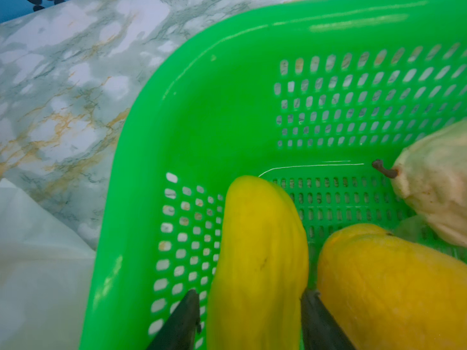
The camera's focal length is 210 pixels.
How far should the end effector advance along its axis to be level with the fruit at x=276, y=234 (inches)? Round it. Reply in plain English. The forward distance from the fingertips along the approach axis to the fruit at x=276, y=234 is 1 inch.
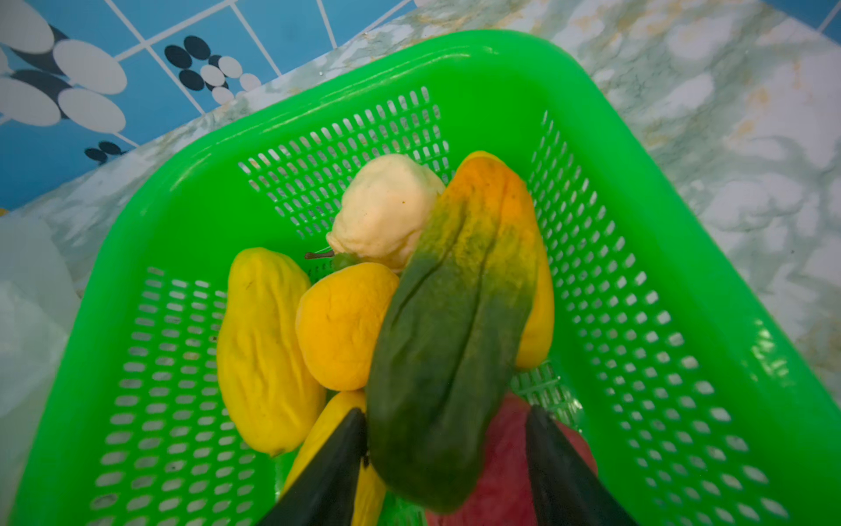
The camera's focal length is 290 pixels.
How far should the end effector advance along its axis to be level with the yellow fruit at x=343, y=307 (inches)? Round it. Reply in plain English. The forward distance from the fingertips along the approach axis to the yellow fruit at x=343, y=307 is 2 inches.
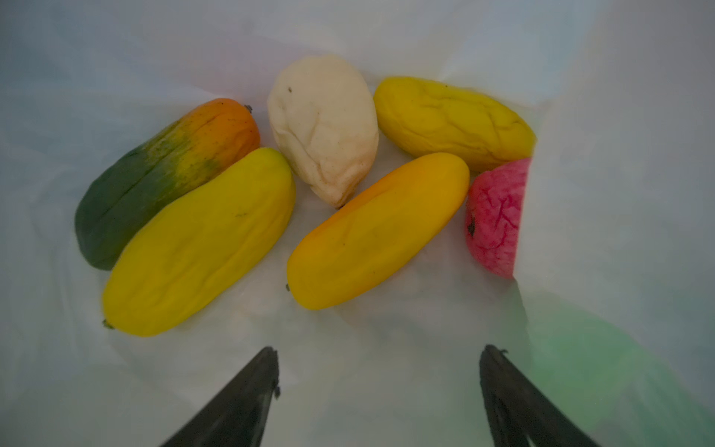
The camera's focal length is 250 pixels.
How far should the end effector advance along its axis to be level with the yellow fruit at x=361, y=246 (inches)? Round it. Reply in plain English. The forward distance from the fingertips along the approach axis to the yellow fruit at x=361, y=246 is 2 inches.
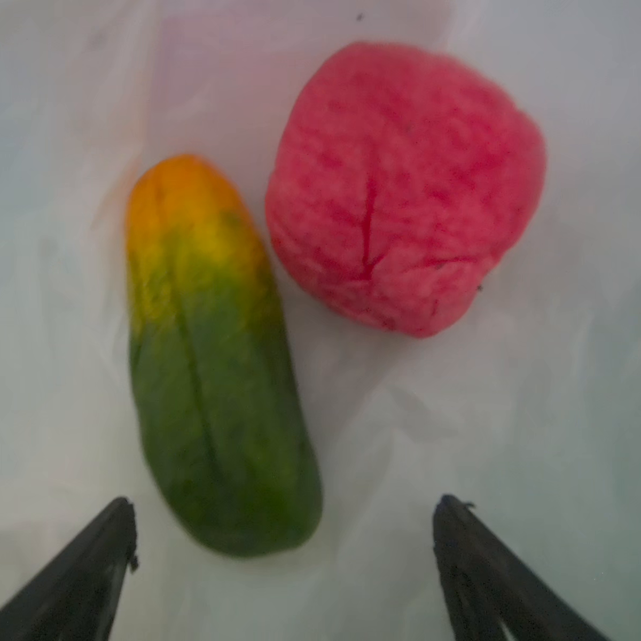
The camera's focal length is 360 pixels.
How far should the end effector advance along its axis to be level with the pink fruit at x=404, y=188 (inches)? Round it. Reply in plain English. The forward distance from the fingertips along the approach axis to the pink fruit at x=404, y=188 is 1 inch.
